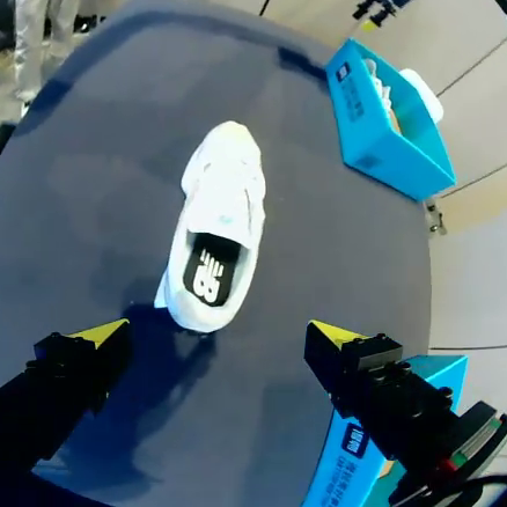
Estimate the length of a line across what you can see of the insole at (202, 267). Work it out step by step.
Physical size ≈ 4.7 cm
Edges: (186, 263), (233, 276)
Size in pixels = √((233 − 186)² + (276 − 263)²) = 49 px
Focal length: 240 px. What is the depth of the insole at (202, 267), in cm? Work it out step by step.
Distance = focal length × physical size ÷ size in pixels = 240 × 4.7 ÷ 49 = 23.0 cm
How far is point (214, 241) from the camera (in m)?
0.23
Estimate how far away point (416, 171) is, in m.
0.39
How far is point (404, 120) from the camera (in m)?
0.55
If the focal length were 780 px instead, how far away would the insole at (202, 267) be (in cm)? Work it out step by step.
Distance = focal length × physical size ÷ size in pixels = 780 × 4.7 ÷ 49 = 74.8 cm
